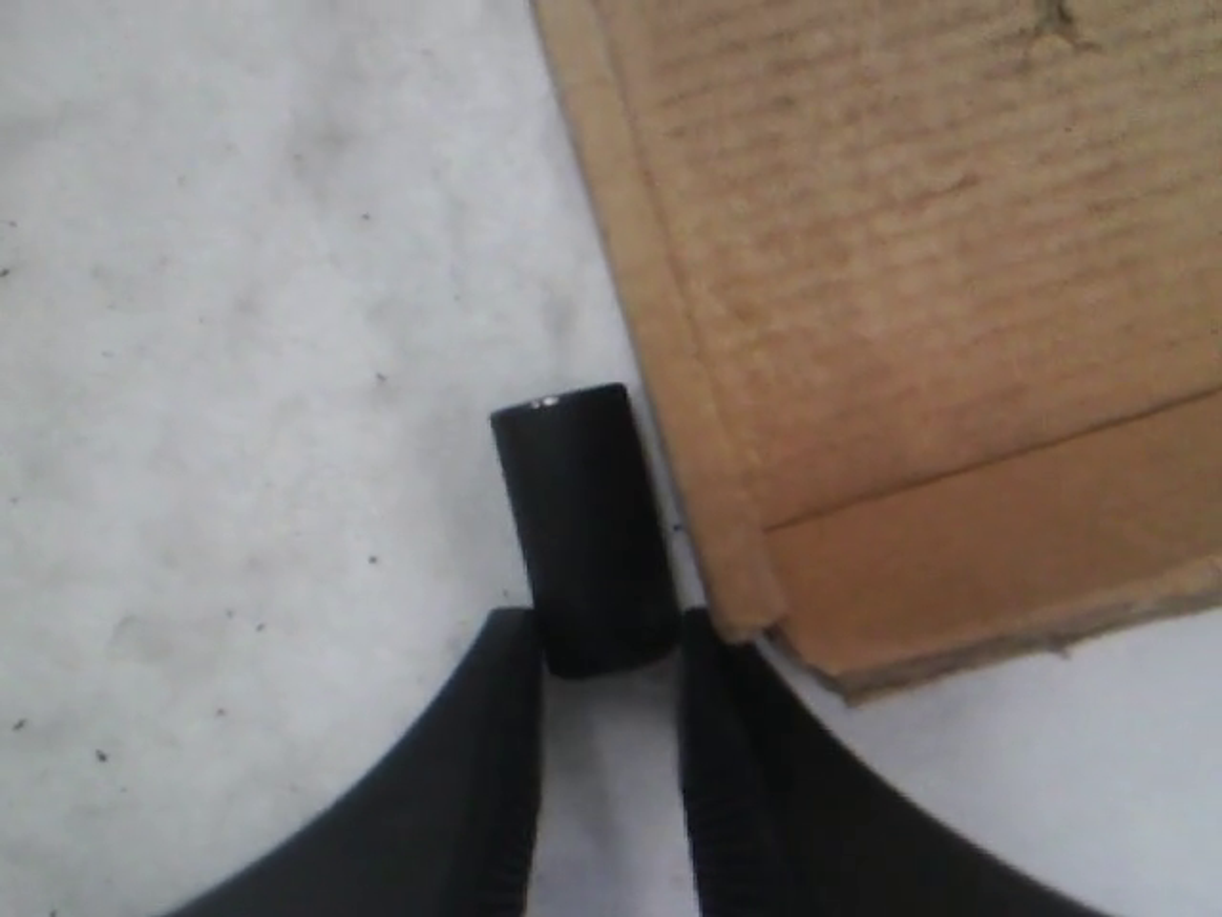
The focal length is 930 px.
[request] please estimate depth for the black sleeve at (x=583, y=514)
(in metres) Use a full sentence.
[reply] From the viewpoint of this photo, the black sleeve at (x=583, y=514) is 0.112 metres away.
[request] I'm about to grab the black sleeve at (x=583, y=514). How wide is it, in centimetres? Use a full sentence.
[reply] The black sleeve at (x=583, y=514) is roughly 1.8 centimetres across.
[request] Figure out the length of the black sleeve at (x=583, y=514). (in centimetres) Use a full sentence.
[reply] The estimate for the length of the black sleeve at (x=583, y=514) is 3.5 centimetres.
